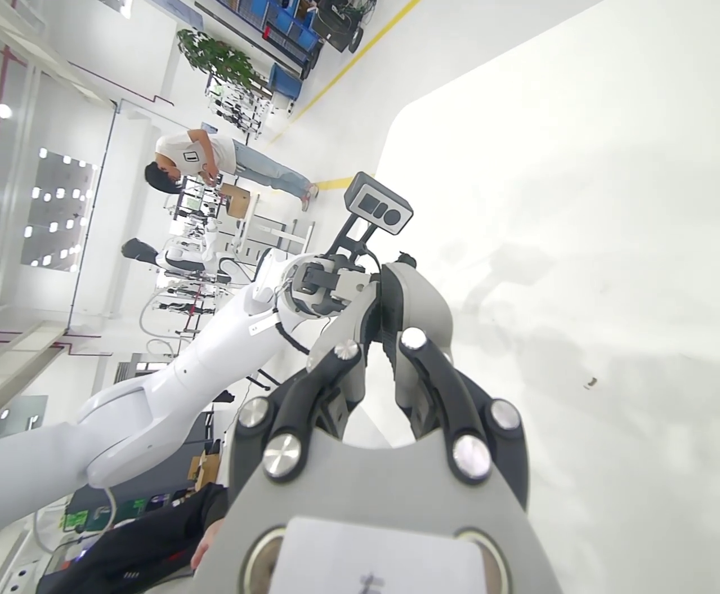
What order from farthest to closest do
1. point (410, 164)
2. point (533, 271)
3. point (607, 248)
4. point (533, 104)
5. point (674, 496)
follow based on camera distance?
point (410, 164)
point (533, 104)
point (533, 271)
point (607, 248)
point (674, 496)

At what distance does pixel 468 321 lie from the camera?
0.31m

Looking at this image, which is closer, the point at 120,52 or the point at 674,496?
the point at 674,496

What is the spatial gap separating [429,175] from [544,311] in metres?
0.29

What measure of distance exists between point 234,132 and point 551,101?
6.82 m

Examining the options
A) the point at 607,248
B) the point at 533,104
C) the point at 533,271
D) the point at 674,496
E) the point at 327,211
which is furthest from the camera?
the point at 327,211

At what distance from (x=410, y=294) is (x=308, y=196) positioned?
10.222ft

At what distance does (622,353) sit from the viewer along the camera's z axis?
18.6cm

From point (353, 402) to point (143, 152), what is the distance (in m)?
6.84

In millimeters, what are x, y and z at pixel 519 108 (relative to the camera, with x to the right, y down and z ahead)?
(209, -247, 291)

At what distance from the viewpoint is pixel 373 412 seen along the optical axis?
42.6 cm

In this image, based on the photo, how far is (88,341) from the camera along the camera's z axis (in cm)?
494.7

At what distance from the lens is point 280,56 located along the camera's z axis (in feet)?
12.98

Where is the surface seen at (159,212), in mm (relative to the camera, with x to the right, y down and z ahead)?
(-3795, -1642, 5035)

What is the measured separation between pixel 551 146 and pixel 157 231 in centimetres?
635.4

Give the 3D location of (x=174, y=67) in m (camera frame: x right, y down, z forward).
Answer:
(-3.346, -4.191, 4.564)

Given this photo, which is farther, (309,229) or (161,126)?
(161,126)

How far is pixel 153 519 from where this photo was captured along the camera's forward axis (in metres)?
0.72

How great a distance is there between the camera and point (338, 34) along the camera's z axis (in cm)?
267.3

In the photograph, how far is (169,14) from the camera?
365.4cm

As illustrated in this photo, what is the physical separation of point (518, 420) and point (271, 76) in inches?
224.42

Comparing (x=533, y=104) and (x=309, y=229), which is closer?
(x=533, y=104)

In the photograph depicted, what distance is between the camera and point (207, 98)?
16.146 feet
